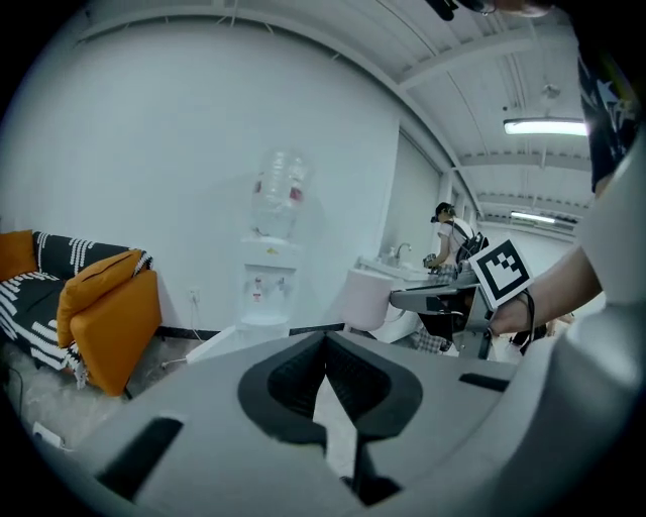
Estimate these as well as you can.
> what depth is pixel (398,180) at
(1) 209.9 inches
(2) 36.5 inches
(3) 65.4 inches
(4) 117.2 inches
3
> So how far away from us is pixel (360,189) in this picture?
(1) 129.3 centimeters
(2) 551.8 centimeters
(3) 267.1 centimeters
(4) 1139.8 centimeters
1
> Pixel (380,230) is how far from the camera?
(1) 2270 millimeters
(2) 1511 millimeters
2
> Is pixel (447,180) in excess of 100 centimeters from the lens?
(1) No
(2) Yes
2
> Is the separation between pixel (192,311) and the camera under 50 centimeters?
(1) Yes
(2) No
2
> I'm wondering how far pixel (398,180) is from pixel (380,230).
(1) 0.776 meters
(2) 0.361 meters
1
